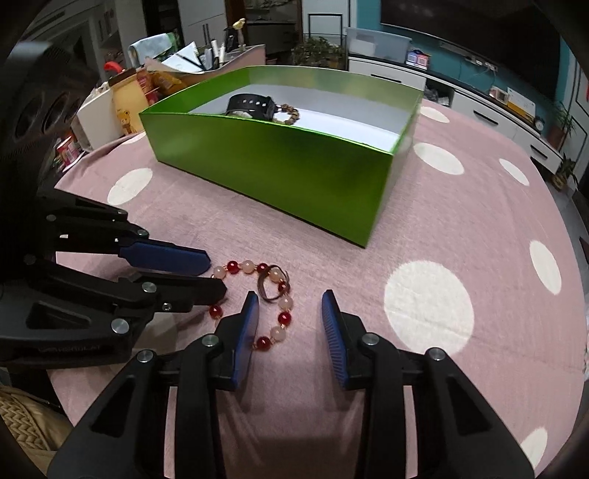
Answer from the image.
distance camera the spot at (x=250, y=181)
Estimated at 0.170 m.
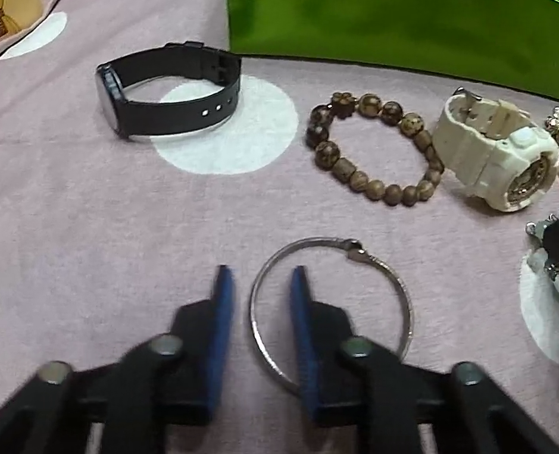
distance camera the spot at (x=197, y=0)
Estimated at 0.223 m.
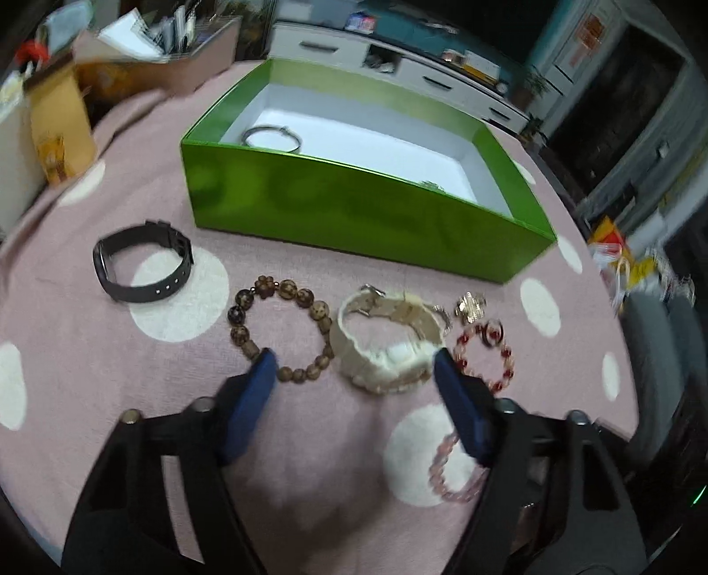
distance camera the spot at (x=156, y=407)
Estimated at 0.108 m.
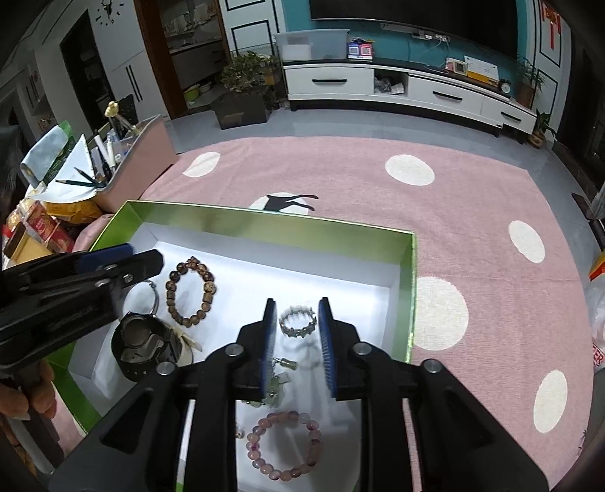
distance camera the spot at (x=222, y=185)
Estimated at 0.308 m.
